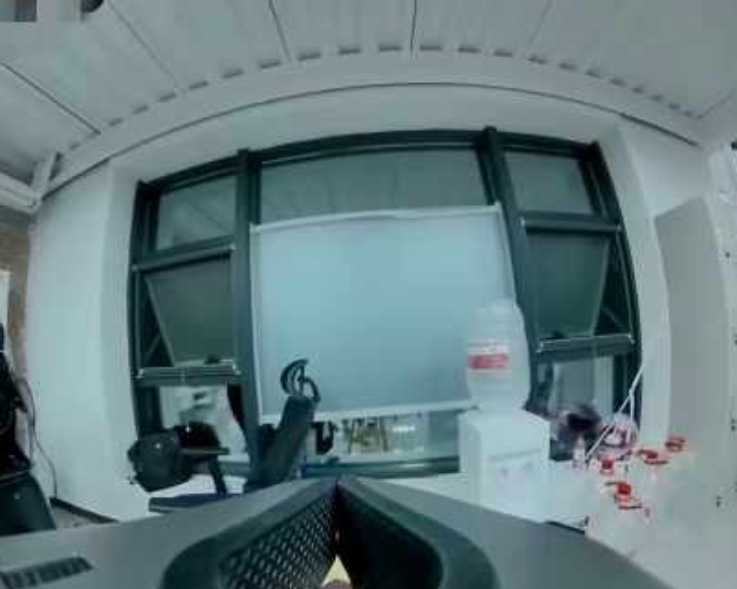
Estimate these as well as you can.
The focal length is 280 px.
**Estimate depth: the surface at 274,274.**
About 168.6 cm

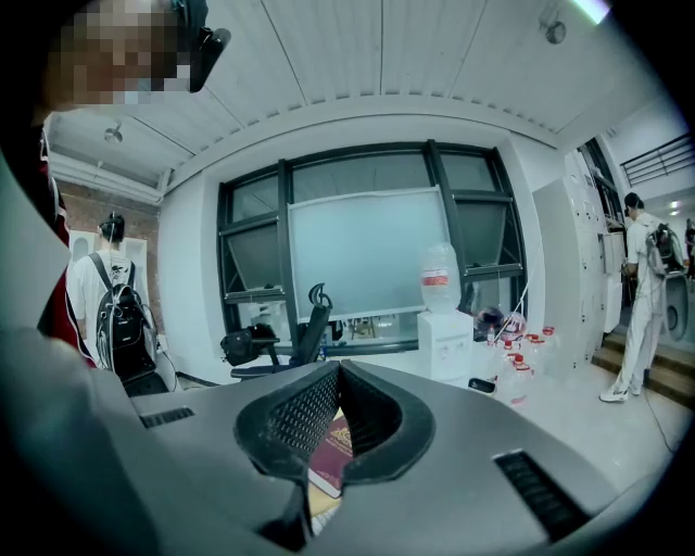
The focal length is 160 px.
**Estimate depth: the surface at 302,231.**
About 164.2 cm

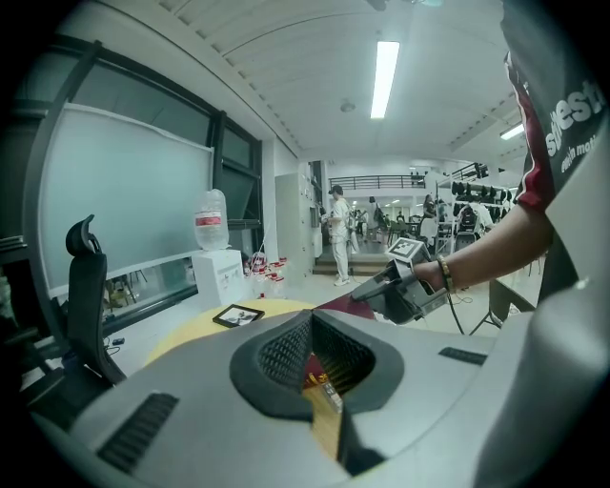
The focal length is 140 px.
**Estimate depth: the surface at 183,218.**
About 117.6 cm

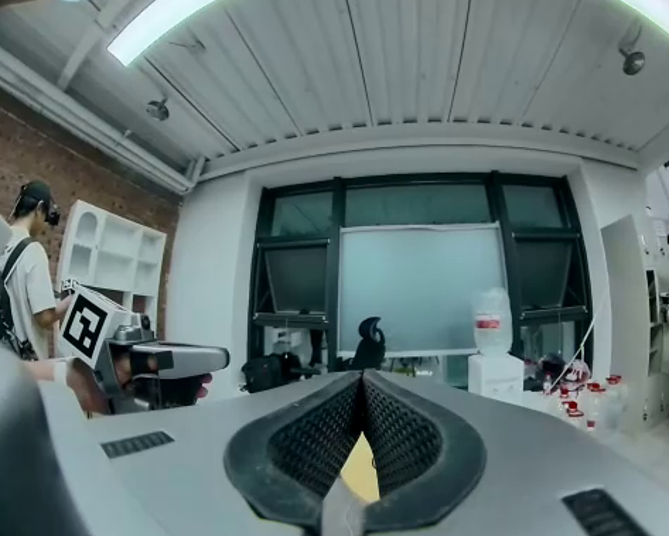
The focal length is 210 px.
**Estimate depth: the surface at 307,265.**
About 227.5 cm

